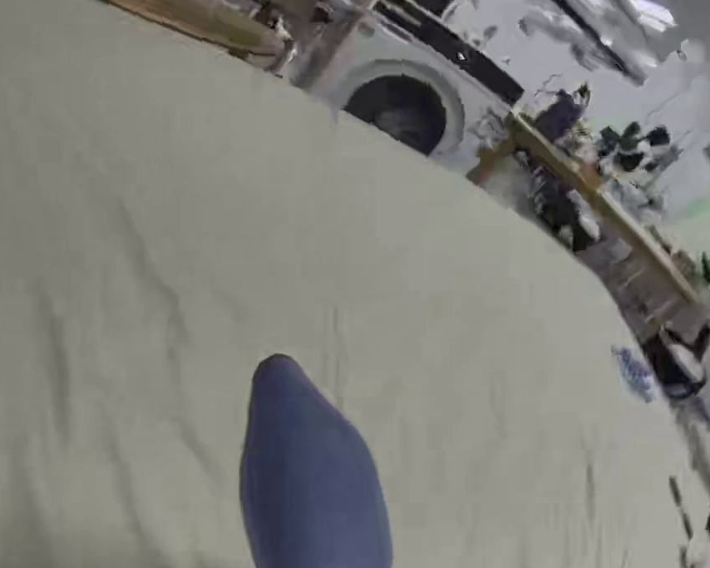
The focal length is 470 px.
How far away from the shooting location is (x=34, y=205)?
0.33 metres

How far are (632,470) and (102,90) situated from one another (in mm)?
935

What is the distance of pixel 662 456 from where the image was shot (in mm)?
769

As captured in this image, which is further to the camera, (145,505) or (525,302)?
(525,302)

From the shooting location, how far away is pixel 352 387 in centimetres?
39.9

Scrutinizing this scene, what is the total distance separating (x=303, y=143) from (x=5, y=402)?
0.59 metres

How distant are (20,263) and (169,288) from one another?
0.12m

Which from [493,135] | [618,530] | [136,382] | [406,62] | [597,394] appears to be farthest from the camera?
[493,135]

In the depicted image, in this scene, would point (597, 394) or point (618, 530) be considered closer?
point (618, 530)

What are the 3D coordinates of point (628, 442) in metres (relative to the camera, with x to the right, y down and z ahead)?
(0.477, 0.247, 0.700)

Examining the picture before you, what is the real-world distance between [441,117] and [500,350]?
1168 mm

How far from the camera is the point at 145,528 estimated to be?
220mm

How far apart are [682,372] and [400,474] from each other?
4.21 m

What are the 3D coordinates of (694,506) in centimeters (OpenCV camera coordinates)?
(70.7, 40.1, 73.1)

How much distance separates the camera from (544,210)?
4.43 meters

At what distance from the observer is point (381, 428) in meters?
0.39

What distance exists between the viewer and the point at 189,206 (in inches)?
17.47

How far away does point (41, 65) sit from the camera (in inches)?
19.10

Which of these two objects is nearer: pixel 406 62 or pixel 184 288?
pixel 184 288

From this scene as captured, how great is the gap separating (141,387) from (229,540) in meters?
0.12

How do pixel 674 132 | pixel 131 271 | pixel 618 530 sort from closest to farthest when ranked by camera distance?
1. pixel 131 271
2. pixel 618 530
3. pixel 674 132

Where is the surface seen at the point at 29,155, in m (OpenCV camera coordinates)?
(-0.290, -0.136, 0.365)

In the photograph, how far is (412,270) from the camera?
61.9 cm
